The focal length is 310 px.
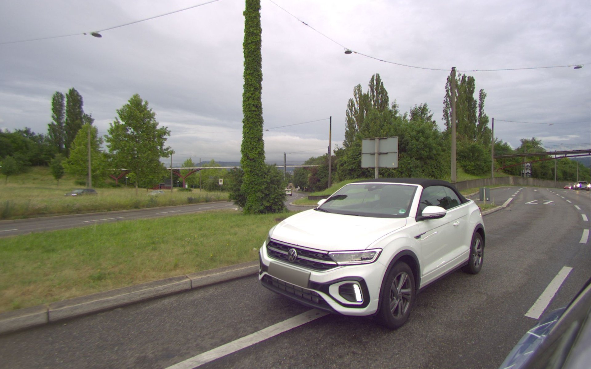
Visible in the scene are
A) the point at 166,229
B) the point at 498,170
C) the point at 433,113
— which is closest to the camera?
the point at 166,229

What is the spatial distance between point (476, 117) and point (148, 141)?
7897 cm

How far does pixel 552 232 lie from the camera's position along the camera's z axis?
28.6 ft

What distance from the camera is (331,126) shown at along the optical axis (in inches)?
1750

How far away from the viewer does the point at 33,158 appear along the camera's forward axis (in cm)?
7886

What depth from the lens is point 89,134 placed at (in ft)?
168

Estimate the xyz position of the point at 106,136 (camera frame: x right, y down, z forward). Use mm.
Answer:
(-18766, -4307, 31065)

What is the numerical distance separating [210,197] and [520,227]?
34922 mm

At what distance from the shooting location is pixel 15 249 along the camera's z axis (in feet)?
22.0

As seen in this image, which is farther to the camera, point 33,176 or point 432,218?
point 33,176

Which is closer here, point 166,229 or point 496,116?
point 166,229

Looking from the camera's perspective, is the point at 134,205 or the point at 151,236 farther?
the point at 134,205

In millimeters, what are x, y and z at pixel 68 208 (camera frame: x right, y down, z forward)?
(-14486, 1714, 19844)

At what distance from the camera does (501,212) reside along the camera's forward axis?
45.8 feet

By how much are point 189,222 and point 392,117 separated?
3401 cm

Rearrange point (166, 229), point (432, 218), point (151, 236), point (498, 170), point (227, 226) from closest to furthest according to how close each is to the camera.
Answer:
point (432, 218), point (151, 236), point (227, 226), point (166, 229), point (498, 170)

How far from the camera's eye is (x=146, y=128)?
31.5 metres

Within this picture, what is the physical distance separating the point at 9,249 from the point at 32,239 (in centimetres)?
172

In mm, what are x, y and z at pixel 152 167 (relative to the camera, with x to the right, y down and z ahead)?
(-14332, -1322, 31590)

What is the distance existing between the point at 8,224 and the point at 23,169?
260 feet

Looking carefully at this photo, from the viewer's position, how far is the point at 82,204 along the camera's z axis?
20.9 metres

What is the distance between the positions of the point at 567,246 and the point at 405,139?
29.8 m

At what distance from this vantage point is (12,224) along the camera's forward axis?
1512cm
